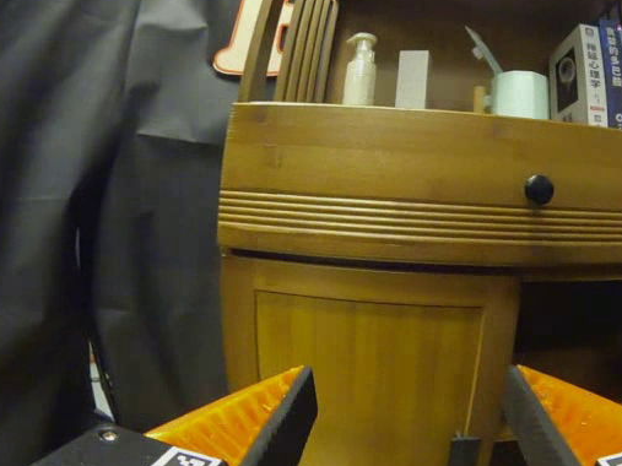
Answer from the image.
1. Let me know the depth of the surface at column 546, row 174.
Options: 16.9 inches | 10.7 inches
10.7 inches
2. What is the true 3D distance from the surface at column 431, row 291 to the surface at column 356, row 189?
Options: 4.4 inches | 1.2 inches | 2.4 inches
4.4 inches
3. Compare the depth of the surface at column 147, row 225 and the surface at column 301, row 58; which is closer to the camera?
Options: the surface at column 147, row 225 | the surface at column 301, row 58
the surface at column 301, row 58
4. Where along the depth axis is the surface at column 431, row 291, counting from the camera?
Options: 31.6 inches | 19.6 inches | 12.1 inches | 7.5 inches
12.1 inches
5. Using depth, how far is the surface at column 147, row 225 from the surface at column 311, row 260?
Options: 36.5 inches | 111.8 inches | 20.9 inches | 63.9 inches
20.9 inches
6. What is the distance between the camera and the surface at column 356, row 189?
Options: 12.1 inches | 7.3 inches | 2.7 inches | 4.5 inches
12.1 inches
